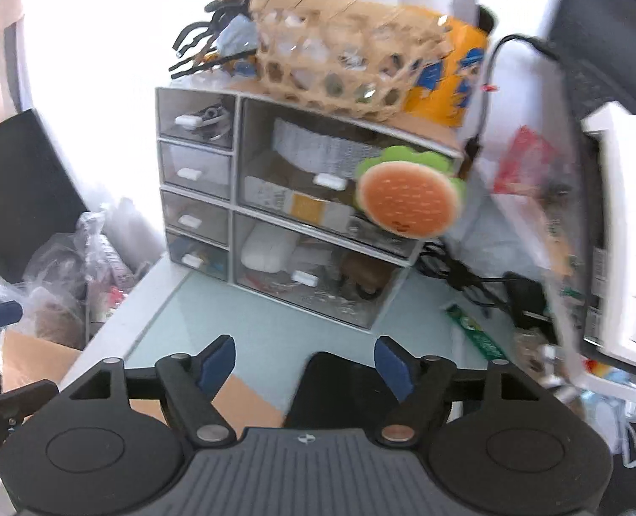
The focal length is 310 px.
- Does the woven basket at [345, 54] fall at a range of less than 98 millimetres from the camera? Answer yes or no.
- no
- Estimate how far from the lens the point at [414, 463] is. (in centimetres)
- ~4.6 centimetres
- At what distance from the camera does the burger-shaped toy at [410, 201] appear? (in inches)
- ~6.6 inches
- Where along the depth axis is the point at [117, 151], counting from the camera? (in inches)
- ~17.5 inches
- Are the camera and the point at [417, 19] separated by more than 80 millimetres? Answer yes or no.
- yes
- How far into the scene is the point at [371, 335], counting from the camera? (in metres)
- ~0.293 metres
